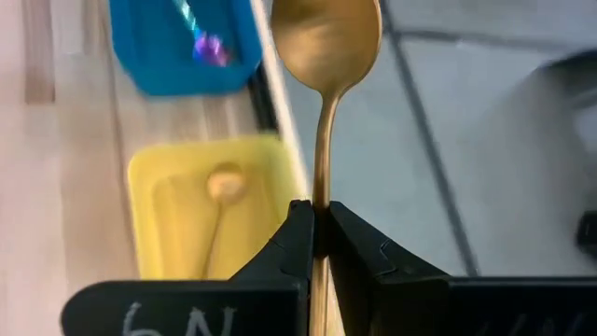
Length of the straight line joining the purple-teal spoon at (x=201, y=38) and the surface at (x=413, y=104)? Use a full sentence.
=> Between the purple-teal spoon at (x=201, y=38) and the surface at (x=413, y=104), the distance is 1459 mm.
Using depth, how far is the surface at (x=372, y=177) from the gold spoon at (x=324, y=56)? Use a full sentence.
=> The distance of the surface at (x=372, y=177) from the gold spoon at (x=324, y=56) is about 1303 mm.
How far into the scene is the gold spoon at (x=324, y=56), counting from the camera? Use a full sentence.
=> The distance from the camera to the gold spoon at (x=324, y=56) is 103 mm.
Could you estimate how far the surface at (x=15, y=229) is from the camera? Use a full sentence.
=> The photo places the surface at (x=15, y=229) at a depth of 239 mm.
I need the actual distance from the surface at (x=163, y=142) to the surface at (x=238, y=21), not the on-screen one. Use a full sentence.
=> As the crow flies, the surface at (x=163, y=142) to the surface at (x=238, y=21) is 161 mm.
